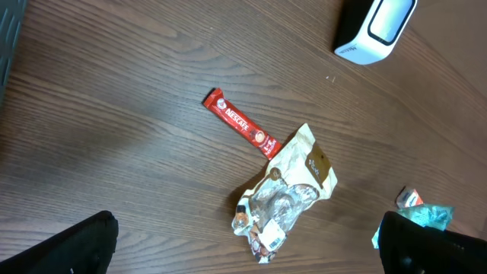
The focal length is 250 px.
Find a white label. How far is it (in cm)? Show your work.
Location: (272, 235)
Opposite edges: (263, 244), (280, 227)
Size in pixels = √((280 - 263)² + (244 - 227)²) = 24 px
True size ≈ 3.9 cm
Distance = focal length · true size / size in pixels = 250 · 3.9 / 24 = 40.6 cm
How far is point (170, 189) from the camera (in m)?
0.360
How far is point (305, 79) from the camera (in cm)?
44.1
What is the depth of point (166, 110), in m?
0.344
